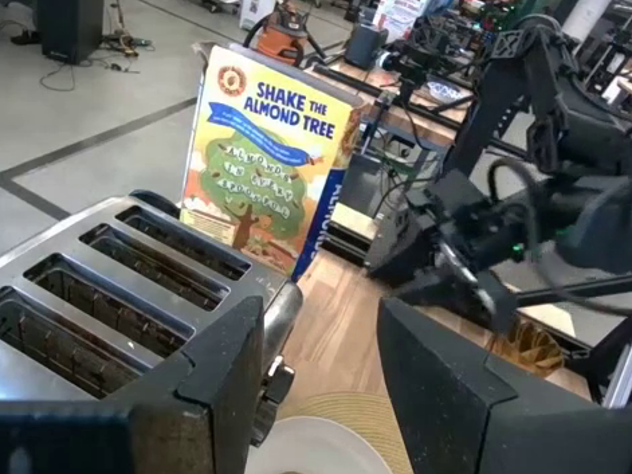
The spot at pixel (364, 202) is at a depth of 2.6m.
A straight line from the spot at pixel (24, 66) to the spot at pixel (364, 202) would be 2.5m long.
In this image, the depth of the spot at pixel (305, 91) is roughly 0.5m.
